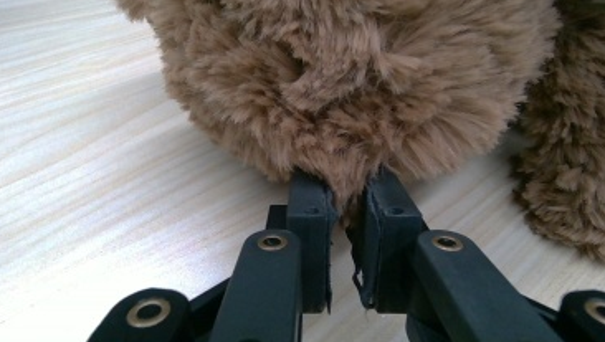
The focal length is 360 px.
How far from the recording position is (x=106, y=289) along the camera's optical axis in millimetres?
123

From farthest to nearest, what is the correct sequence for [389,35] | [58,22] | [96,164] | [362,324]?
[58,22]
[96,164]
[362,324]
[389,35]

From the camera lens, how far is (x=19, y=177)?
155 millimetres

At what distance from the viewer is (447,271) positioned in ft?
0.20

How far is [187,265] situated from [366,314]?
0.07 metres

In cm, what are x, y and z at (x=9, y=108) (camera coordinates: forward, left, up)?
(18.7, 15.3, 3.3)

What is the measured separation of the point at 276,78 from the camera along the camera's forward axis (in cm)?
8.9

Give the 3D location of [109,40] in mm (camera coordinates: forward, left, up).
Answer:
(237, 127, 86)

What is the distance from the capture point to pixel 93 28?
24.7 cm

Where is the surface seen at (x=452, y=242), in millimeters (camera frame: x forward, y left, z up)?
(71, -30, -14)

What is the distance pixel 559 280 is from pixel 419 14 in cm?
11.3

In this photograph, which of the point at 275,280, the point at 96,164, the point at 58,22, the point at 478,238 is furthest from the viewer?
the point at 58,22

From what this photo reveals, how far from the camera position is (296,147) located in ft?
0.30

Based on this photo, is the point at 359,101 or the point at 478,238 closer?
the point at 359,101

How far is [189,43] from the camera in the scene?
0.301ft

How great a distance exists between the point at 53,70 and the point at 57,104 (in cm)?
3.7

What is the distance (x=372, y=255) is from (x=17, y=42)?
27.2cm

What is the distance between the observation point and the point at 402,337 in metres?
0.11

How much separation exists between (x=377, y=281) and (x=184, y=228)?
87 mm

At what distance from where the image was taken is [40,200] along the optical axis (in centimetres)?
14.7

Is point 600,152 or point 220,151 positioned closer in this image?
point 600,152

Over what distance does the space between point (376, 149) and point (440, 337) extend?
4.5 centimetres
